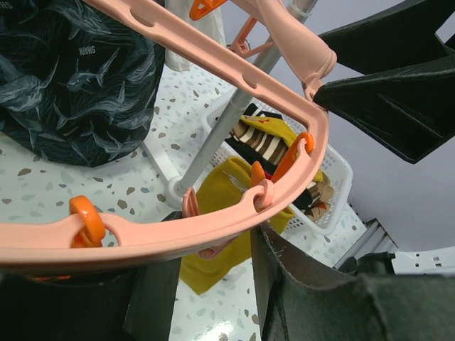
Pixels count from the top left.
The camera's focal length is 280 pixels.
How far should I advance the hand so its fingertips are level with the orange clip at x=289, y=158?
1.0 inches.
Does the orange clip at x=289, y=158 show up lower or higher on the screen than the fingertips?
Higher.
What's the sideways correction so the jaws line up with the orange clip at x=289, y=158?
Right: 1.6 inches.
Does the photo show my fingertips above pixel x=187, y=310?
Yes.
